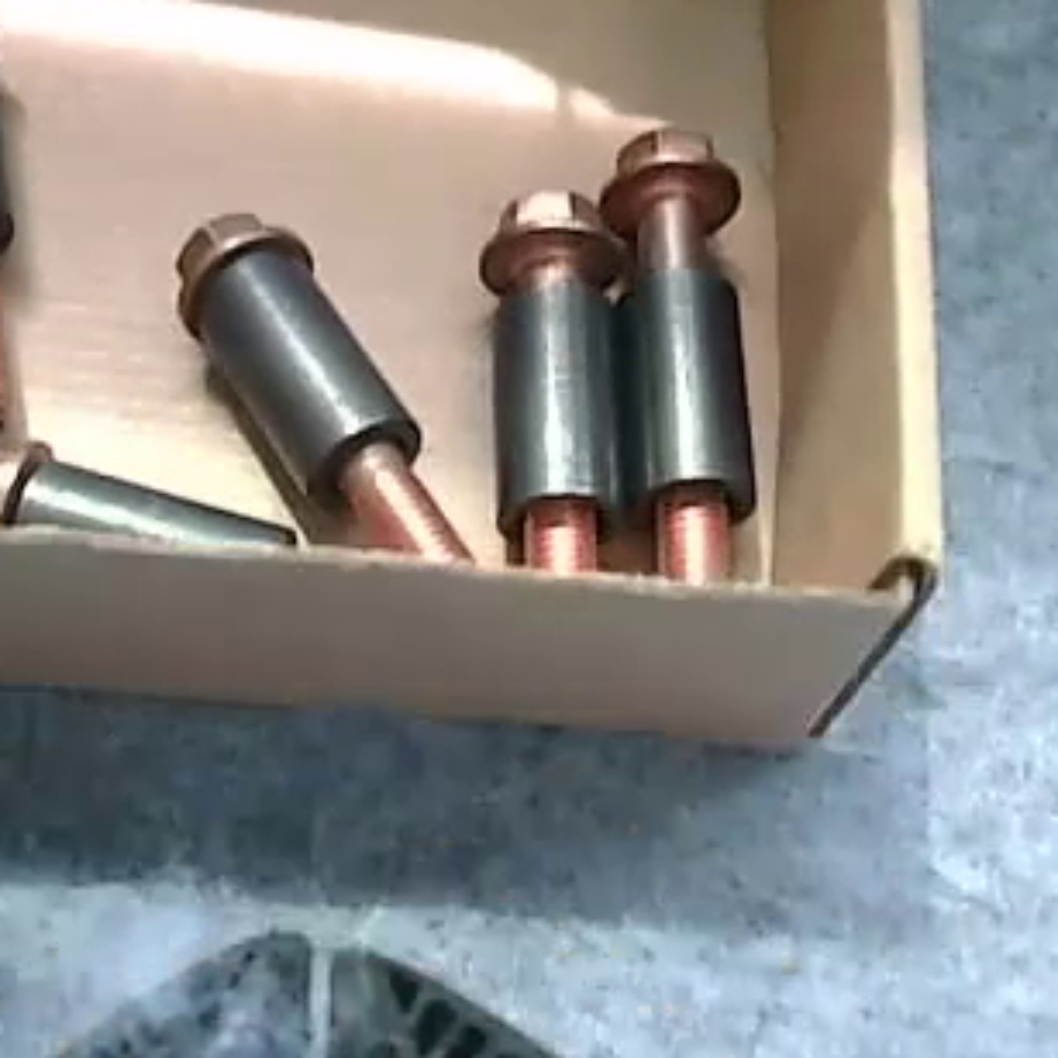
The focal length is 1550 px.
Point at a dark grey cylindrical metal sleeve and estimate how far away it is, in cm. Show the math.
Pixel: (277, 339)
Edges: (248, 411), (352, 338)
Size in the image = sqrt((352 - 248)**2 + (411 - 338)**2) = 127 px
Physical size ~ 1.7 cm
Depth = focal length * physical size / size in the image = 1550 * 1.7 / 127 = 20.7 cm
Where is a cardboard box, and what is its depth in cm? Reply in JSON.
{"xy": [346, 46], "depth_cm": 25.2}
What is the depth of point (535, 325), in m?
0.214
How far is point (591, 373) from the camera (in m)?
0.212
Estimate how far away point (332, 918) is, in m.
0.200
